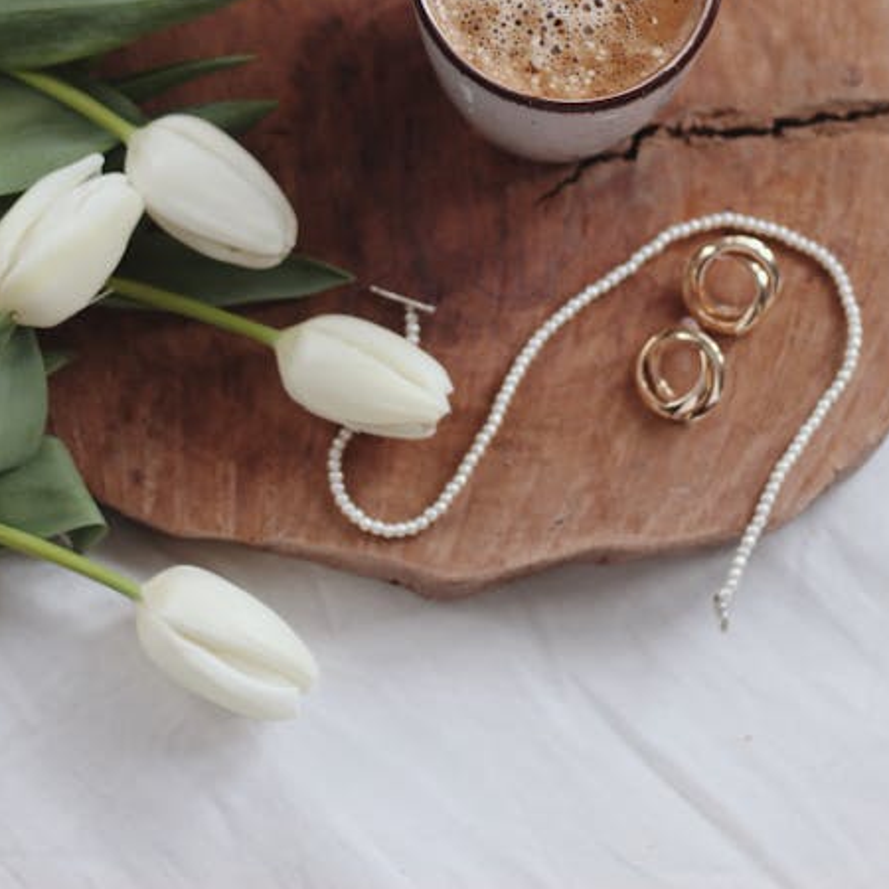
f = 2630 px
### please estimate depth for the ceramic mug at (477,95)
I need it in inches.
about 27.8 in

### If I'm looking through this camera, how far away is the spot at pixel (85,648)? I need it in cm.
about 74.8 cm

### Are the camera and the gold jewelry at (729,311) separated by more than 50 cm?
yes

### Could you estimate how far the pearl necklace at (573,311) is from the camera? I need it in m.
about 0.749 m

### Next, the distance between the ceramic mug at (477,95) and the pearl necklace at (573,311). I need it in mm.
about 79 mm

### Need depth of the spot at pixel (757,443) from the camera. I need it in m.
about 0.738 m

